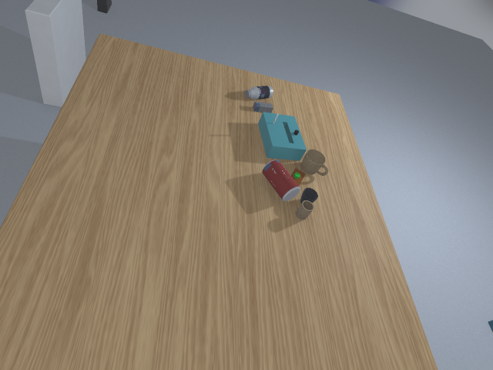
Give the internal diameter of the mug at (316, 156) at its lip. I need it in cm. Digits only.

6.8

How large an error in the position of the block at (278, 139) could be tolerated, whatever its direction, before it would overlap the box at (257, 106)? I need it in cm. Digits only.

6.9

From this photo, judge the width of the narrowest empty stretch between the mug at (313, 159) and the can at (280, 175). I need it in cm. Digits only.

10.0

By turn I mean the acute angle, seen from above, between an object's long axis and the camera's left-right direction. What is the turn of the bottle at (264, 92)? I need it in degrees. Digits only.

30

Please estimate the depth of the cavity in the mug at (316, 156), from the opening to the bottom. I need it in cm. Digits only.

5.8

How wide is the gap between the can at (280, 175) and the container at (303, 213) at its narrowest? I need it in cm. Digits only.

3.9

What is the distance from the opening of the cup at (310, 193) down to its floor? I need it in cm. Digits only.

4.2

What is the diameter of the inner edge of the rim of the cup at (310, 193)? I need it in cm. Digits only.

4.6

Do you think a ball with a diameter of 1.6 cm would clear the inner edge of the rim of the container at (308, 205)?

Yes

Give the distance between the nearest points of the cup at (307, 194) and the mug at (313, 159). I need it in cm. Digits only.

10.2

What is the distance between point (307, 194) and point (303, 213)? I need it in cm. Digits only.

9.3

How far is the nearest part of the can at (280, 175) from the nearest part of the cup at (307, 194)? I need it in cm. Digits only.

1.1

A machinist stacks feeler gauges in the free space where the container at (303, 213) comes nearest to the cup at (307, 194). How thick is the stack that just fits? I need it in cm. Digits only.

1.1

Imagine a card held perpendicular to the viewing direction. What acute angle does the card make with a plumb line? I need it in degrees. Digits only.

47

